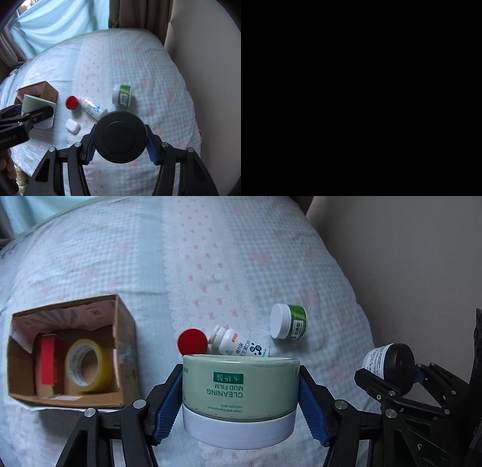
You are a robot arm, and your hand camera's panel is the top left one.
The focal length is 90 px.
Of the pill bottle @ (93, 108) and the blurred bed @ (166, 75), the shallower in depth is the pill bottle.
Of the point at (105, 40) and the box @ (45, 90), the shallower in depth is the box @ (45, 90).
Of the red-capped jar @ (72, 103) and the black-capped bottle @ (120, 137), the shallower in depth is the black-capped bottle.
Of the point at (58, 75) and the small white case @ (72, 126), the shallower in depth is the small white case @ (72, 126).
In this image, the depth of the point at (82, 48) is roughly 46 cm.
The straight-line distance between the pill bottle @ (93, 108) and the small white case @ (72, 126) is 11 cm.
